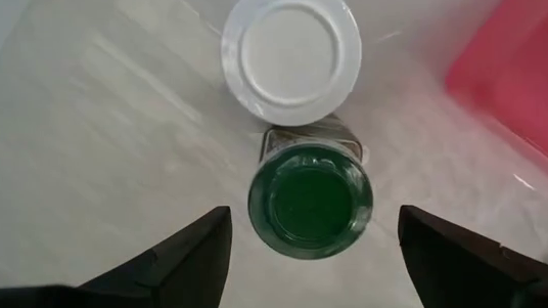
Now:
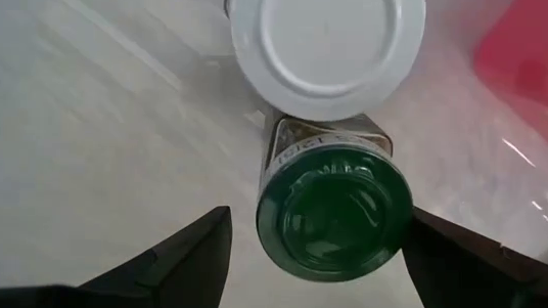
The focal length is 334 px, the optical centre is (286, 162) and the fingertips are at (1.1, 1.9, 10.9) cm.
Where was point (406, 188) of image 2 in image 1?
[366, 178]
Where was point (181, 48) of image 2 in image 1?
[194, 79]
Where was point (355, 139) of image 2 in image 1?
[324, 140]
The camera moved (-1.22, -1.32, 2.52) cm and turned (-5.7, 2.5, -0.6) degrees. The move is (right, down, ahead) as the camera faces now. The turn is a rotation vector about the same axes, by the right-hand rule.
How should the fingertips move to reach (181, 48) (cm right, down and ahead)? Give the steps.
Same point in image 1: (194, 79)
Lens distortion: small
Without the rotation = (194, 79) rotated by (5.7, -2.5, 0.6) degrees = (176, 40)
Disparity in y = 40 - 48 = -8 px, too small to triangulate
Depth ~ 17.9 cm
Right of the camera = (x - centre x) * depth / focal length = (181 - 286) * 17.9 / 334 = -5.6 cm
Down from the camera = (y - centre y) * depth / focal length = (48 - 162) * 17.9 / 334 = -6.1 cm
From the fingertips = (right, down, depth) - fingertips = (-5.6, -6.1, 17.9) - (1.1, 1.9, 10.9) = (-6.7, -8.0, 7.0) cm
Between the fingers? no
